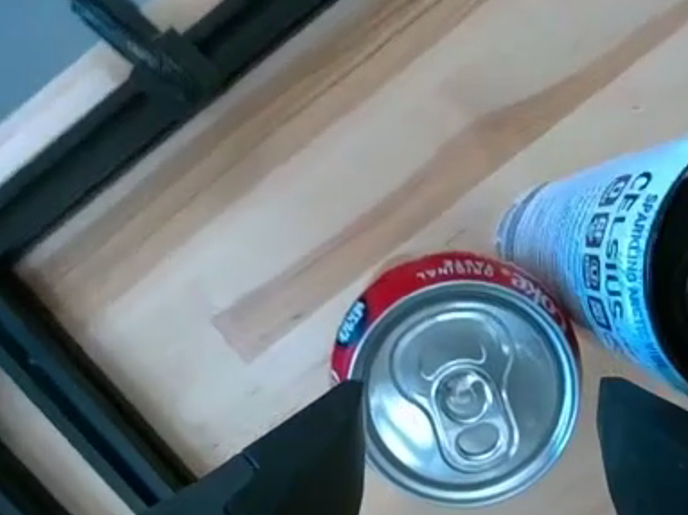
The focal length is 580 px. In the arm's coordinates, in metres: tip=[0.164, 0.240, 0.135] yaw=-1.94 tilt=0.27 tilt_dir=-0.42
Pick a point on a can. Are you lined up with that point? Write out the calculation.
Can: at (457, 347)
Where the gripper would land: (474, 383)
Gap right in the picture: about -0.003 m
Gap up in the picture: about 0.008 m
Picture right, in the arm's axes = (cos(yaw), sin(yaw)) = (cos(-1.94), sin(-1.94)) = (-0.361, -0.933)
Picture up, in the arm's axes = (-sin(yaw), cos(yaw)) = (0.933, -0.361)
Move = gap right * picture right + gap up * picture up = -0.003 * (-0.361, -0.933) + 0.008 * (0.933, -0.361) = (0.009, 0.000) m
New position = tip + move = (0.164, 0.240) + (0.009, 0.000) = (0.173, 0.240) m
Length of the move = sqrt(0.009^2 + 0.000^2) = 0.009 m
Lined up (within 0.02 m)? 0.009 < 0.02, so yes
